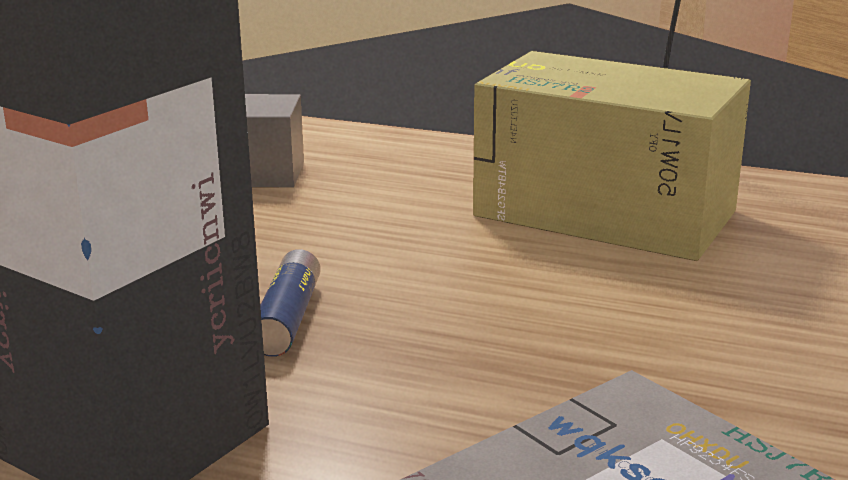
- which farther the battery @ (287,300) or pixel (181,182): The battery @ (287,300)
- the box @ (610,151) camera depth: 543 millimetres
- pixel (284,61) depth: 870 millimetres
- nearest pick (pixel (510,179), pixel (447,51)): Pixel (510,179)
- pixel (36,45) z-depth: 307 millimetres
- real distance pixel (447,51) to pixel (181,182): 564 millimetres
